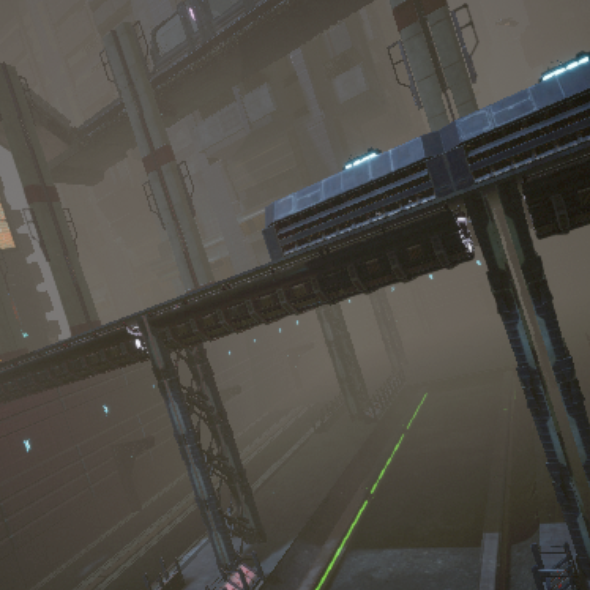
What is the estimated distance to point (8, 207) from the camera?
42794 millimetres

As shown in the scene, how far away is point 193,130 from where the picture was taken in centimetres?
4692

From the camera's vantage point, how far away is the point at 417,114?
69583 millimetres

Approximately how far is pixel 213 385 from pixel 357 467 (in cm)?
1267

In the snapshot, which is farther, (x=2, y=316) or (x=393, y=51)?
(x=393, y=51)

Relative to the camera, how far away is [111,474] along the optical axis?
1263 inches

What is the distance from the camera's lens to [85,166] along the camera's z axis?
4035 centimetres

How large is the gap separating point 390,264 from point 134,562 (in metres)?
20.6

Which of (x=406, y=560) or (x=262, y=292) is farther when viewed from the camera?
(x=406, y=560)

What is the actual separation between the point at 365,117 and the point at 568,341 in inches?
1029

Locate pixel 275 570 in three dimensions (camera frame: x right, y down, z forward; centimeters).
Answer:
(-92, 1179, 2085)

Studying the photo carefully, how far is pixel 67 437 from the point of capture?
2999 centimetres

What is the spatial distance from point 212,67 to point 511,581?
31.2 metres

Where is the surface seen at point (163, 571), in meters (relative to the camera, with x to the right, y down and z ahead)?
(-6.05, 12.65, 21.57)

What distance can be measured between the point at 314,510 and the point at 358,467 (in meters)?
6.40

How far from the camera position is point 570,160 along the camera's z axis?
568 inches

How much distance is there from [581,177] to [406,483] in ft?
64.3

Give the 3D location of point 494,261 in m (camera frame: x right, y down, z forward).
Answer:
(5.68, -0.92, 15.84)

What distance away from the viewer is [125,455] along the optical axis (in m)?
32.1

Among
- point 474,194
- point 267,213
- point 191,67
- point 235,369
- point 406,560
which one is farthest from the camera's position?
point 235,369

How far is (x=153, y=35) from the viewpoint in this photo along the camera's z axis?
33257 mm

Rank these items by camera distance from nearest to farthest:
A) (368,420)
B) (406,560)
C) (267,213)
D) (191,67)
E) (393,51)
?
1. (267,213)
2. (406,560)
3. (191,67)
4. (368,420)
5. (393,51)
